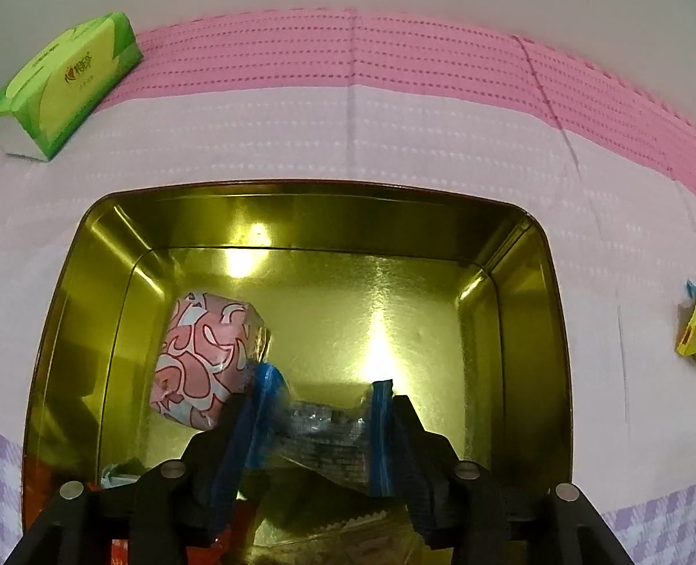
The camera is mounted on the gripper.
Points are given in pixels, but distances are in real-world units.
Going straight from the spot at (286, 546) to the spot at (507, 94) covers 0.303 m.
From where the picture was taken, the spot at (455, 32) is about 0.252 m away.
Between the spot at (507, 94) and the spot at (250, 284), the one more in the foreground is the spot at (250, 284).
